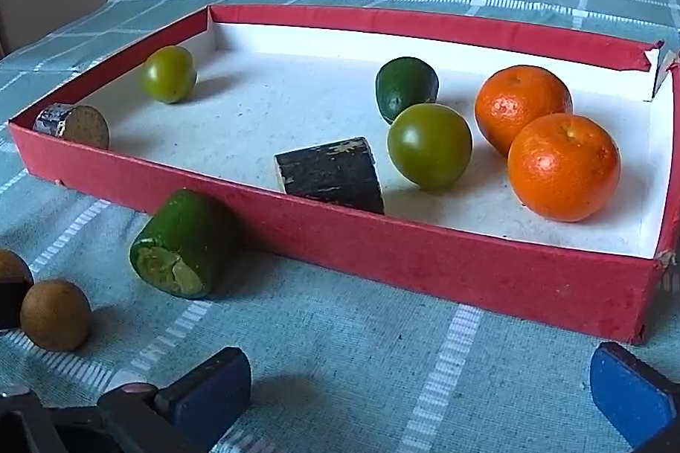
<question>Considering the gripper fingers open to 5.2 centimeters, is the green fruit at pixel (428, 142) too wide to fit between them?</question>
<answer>No.</answer>
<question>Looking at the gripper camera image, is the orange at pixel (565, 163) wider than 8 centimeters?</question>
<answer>No.</answer>
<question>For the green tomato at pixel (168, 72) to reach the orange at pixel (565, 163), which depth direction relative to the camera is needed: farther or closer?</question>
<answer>Closer.</answer>
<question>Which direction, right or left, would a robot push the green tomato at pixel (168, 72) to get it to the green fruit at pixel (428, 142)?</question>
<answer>Right.</answer>
